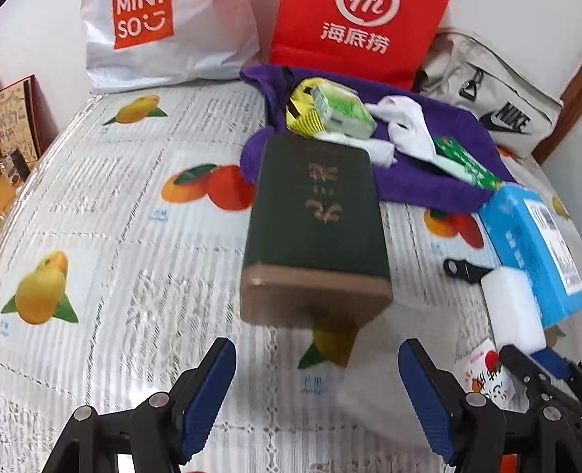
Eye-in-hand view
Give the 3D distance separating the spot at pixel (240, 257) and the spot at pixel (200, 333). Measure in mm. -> ~62 millimetres.
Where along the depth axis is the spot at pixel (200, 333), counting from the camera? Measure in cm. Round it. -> ~17 centimetres.
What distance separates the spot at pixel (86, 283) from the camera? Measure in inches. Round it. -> ~7 inches.
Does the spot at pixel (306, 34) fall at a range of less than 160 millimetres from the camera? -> Nope.
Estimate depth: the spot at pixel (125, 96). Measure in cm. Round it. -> ~31 centimetres.
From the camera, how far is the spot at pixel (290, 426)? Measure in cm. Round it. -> ~14 centimetres.
